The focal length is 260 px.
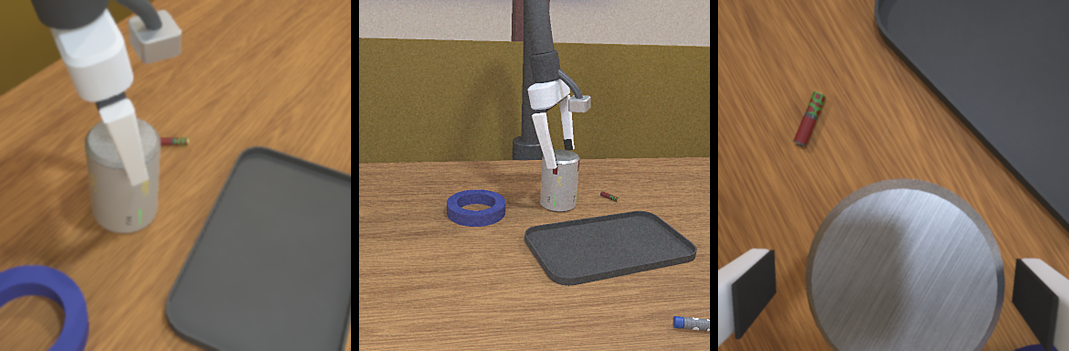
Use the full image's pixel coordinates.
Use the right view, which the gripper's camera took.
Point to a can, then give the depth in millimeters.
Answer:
(905,271), 92 millimeters

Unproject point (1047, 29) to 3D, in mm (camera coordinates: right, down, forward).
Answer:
(121, -115, 202)

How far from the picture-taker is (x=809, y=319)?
20.1 centimetres

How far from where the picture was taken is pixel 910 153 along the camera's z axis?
20.5 cm

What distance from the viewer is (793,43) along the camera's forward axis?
219 millimetres

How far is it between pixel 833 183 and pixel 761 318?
0.120 meters

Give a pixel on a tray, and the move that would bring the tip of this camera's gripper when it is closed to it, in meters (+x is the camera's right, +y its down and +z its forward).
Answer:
(1032, 95), offset (0.108, -0.100, 0.100)

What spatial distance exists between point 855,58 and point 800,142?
0.083 m

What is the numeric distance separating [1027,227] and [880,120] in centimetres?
14.0

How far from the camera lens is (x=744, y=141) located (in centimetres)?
21.5

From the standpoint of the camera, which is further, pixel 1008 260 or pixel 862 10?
pixel 862 10

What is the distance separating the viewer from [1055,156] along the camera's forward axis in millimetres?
195

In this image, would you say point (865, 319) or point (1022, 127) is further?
point (1022, 127)

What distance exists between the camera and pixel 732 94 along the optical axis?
219 mm

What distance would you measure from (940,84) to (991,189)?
0.300 feet

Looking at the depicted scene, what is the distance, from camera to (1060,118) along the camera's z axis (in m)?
0.197

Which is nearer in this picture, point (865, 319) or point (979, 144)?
point (865, 319)

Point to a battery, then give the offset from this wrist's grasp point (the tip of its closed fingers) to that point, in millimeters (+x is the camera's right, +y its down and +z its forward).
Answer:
(809, 118), offset (-66, -83, 104)

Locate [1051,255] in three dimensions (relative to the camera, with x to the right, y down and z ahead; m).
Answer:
(0.118, 0.060, 0.193)

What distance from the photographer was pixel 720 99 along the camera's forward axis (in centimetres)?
21.9
